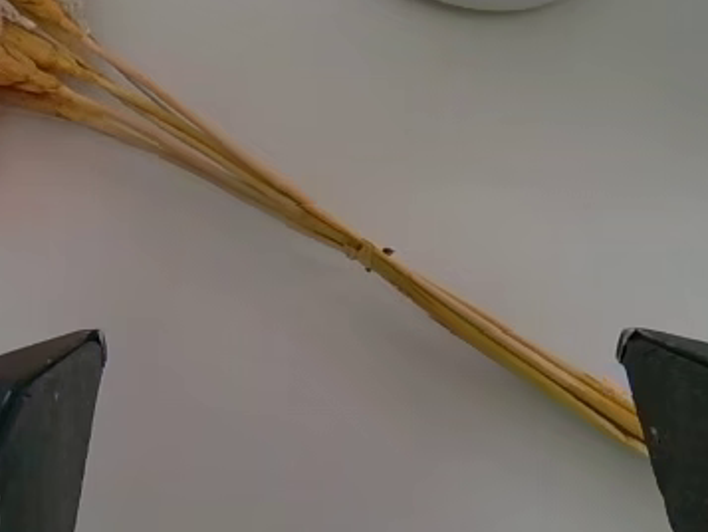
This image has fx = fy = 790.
What's the range from the camera to the spot at pixel column 455, row 0?

222 mm

Which has the lower depth value, the spot at pixel column 320, row 274 or the spot at pixel column 20, row 403?

the spot at pixel column 20, row 403

Depth of the spot at pixel column 403, row 306 from the viewer?

187 mm

The spot at pixel column 221, row 247 — depth?

190 mm

How far is the spot at pixel column 4, row 145 from where the picture was taken?

196 mm

Find the depth of the spot at pixel column 661, row 306.

193 mm

